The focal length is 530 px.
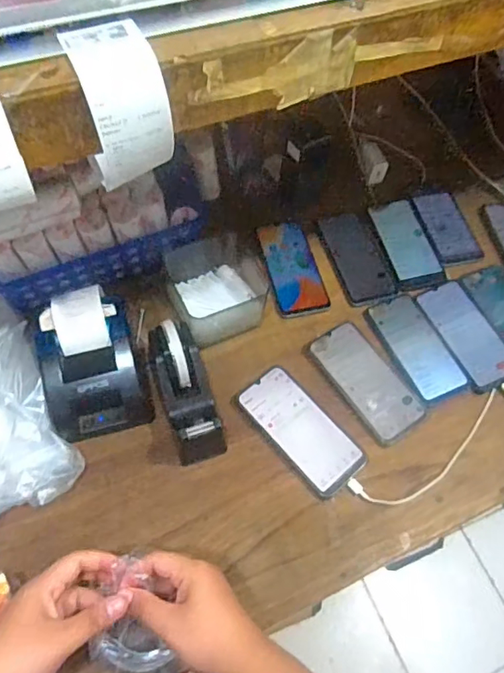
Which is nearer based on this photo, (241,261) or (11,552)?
(11,552)

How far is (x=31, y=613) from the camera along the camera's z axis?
389 mm

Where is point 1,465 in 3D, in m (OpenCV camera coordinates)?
(-0.282, 0.145, 0.594)

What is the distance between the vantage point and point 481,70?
92.1 cm

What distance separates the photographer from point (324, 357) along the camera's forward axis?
712mm

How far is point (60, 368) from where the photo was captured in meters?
0.615

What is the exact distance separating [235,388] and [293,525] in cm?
18.3

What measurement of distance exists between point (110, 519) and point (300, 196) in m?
0.553

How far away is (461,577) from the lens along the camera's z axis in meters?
1.307

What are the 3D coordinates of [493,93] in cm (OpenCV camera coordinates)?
(42.2, -42.5, 92.0)

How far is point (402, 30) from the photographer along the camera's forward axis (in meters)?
0.449

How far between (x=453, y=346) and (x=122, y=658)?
21.36 inches

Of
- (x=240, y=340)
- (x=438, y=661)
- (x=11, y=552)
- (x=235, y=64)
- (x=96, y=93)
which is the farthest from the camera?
(x=438, y=661)

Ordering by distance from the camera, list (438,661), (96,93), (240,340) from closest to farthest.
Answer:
(96,93), (240,340), (438,661)

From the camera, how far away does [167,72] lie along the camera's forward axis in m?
0.383

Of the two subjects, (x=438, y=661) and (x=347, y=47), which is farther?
(x=438, y=661)

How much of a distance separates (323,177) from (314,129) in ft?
0.308

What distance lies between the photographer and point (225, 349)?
707 millimetres

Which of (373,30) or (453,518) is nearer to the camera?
(373,30)

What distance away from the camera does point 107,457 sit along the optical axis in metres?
0.632

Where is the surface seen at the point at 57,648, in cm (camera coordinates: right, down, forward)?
(-14.2, 22.8, 38.4)

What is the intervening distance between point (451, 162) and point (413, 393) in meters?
0.445

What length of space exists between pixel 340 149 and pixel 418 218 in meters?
0.175
